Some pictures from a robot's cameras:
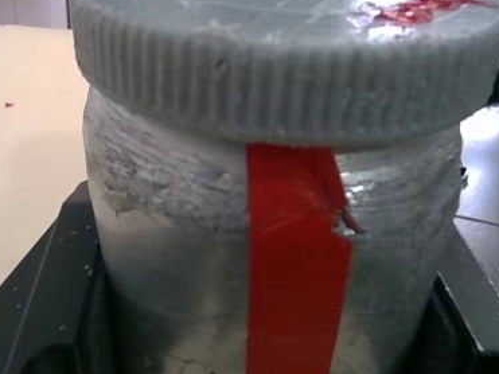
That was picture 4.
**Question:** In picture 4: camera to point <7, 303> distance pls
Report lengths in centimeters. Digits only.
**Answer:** 6.2

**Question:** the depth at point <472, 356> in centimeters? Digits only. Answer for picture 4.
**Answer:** 6.1

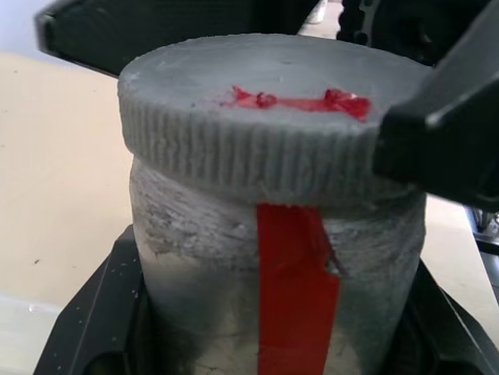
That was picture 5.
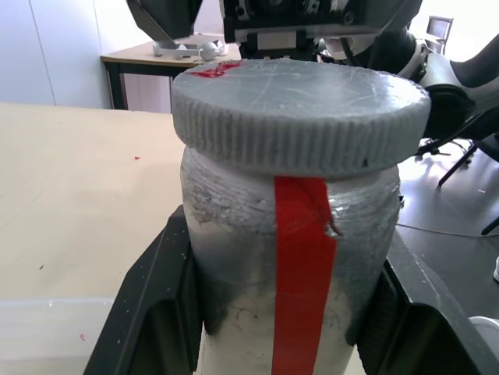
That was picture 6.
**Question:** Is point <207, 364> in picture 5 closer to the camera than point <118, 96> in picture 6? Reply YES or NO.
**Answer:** YES.

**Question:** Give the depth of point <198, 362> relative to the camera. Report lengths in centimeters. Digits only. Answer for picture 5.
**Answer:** 6.3

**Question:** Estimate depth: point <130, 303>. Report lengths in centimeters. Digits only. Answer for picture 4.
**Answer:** 6.5

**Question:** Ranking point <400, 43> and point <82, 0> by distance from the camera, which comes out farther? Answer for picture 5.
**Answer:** point <400, 43>

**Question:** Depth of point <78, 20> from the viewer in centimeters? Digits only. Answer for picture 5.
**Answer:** 7.2

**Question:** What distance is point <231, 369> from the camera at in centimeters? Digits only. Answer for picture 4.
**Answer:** 6.3

